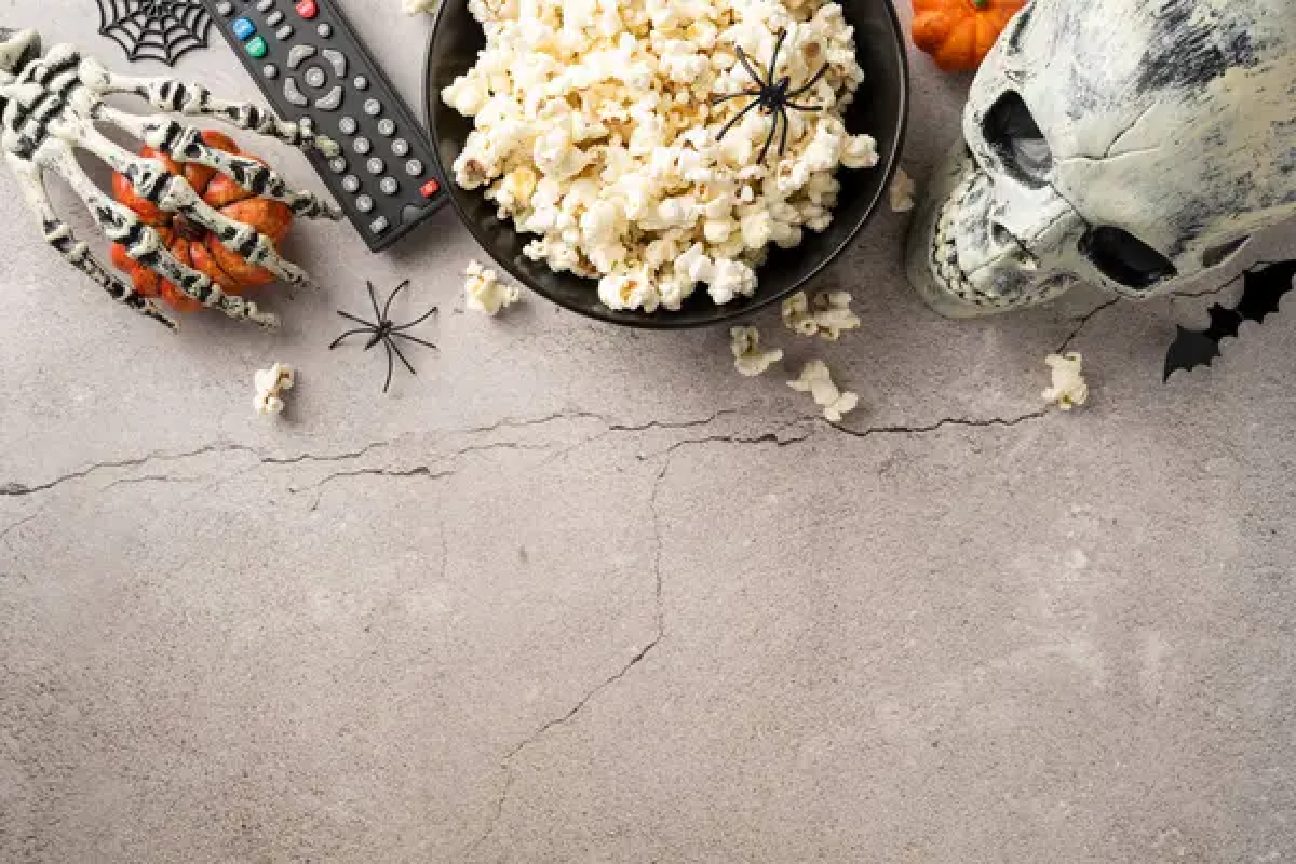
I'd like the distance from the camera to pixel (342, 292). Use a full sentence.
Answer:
The image puts pixel (342, 292) at a depth of 85.3 cm.
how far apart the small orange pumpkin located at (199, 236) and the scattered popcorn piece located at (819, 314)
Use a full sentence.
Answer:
Taking depth into account, the small orange pumpkin located at (199, 236) and the scattered popcorn piece located at (819, 314) are 29.7 cm apart.
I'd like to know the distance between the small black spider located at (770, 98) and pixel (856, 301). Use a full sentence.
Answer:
A string stretched from the small black spider located at (770, 98) to pixel (856, 301) would measure 14.3 cm.
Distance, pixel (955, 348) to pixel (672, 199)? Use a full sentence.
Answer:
Measured point to point, pixel (955, 348) and pixel (672, 199) are 17.9 cm apart.
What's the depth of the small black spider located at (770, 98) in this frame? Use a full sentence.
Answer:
From the viewpoint of this photo, the small black spider located at (770, 98) is 73.9 cm away.
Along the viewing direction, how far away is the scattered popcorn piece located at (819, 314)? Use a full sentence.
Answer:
Looking through the camera, the scattered popcorn piece located at (819, 314) is about 83.8 cm away.
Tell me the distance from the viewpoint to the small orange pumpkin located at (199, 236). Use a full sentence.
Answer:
Looking through the camera, the small orange pumpkin located at (199, 236) is about 82.1 cm away.
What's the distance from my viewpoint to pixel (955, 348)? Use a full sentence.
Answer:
In camera coordinates, pixel (955, 348) has a depth of 84.5 cm.
